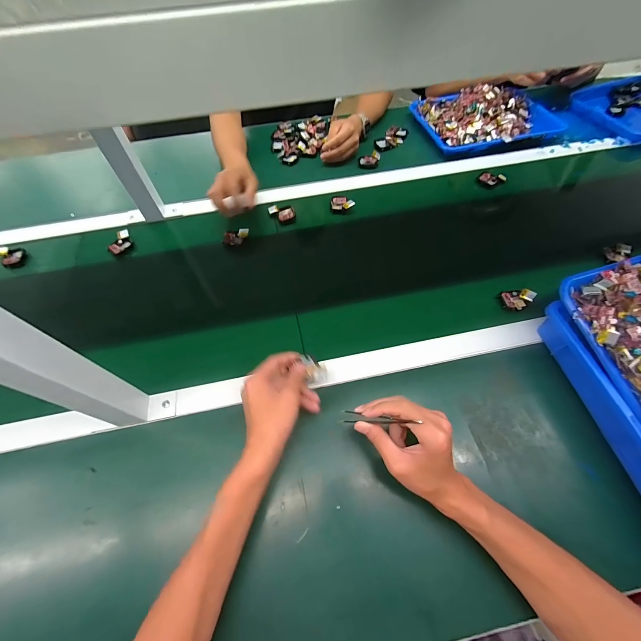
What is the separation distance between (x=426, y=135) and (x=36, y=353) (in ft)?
2.91

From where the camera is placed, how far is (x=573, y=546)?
0.37m

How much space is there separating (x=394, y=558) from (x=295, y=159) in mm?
793

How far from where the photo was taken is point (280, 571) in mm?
346

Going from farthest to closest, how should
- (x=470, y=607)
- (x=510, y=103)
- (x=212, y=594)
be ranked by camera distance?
(x=510, y=103) > (x=470, y=607) > (x=212, y=594)

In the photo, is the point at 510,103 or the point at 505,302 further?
the point at 510,103

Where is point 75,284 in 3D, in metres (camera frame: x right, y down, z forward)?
(-0.446, -0.066, 0.545)

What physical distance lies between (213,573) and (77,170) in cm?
103.7

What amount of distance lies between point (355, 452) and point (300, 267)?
40.1cm

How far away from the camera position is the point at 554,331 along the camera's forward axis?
453mm

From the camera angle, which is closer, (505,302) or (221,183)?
(505,302)

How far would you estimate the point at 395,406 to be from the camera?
33.8cm

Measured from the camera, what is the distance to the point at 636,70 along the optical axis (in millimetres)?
950

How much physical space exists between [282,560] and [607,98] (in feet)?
4.35

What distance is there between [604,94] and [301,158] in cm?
87.2

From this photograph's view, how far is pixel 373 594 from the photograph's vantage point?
0.34 metres

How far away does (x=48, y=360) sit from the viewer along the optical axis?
0.926 feet

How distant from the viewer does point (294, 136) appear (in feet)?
2.54

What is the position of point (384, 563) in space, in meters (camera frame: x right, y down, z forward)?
(0.074, 0.284, 0.354)

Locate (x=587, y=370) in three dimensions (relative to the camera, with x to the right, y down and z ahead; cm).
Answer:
(35.5, 6.6, 40.8)

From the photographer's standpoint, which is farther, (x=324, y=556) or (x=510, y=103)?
(x=510, y=103)

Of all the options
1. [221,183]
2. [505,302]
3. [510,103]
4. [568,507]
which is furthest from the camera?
[510,103]

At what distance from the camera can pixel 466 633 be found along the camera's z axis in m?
0.32
